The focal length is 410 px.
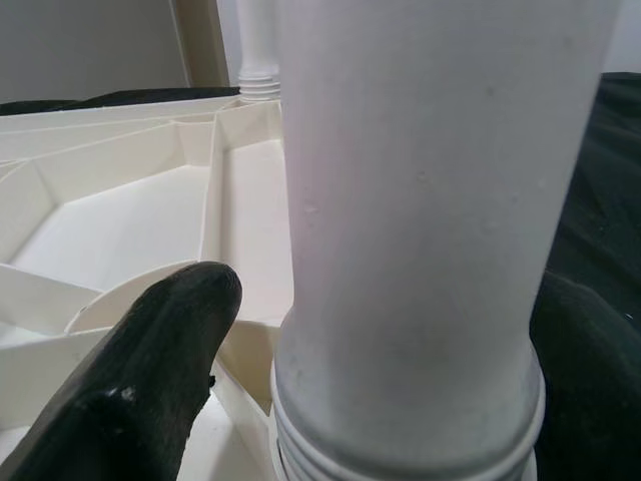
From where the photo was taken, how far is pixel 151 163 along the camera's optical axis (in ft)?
1.036

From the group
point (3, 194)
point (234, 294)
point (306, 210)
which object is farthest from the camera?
point (3, 194)

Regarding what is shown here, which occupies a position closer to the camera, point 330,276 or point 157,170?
point 330,276

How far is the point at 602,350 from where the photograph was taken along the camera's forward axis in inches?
2.30

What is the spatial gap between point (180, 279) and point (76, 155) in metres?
0.267

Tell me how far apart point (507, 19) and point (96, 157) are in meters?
0.318

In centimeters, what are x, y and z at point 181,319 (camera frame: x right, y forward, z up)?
(-2.4, 6.9, -1.4)

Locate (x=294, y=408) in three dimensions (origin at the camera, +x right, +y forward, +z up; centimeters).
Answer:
(-0.4, 6.0, -2.6)

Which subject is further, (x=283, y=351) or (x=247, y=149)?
(x=247, y=149)

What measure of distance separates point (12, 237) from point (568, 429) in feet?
0.935

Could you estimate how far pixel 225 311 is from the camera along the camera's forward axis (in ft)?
0.275

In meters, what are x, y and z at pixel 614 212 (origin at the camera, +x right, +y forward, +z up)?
(0.181, 0.248, 0.013)

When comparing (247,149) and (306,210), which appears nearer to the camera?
(306,210)

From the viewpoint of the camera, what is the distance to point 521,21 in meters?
0.036

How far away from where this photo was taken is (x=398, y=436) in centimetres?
5.6

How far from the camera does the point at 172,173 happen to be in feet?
1.051

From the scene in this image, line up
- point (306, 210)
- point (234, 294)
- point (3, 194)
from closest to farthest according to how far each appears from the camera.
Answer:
point (306, 210) → point (234, 294) → point (3, 194)

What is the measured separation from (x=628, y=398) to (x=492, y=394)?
0.057 ft

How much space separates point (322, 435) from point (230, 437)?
6.9 centimetres

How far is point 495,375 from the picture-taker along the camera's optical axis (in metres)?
0.055

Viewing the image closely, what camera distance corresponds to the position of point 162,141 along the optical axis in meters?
0.315

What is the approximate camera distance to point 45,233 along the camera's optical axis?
0.258m

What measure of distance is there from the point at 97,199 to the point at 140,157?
45 mm
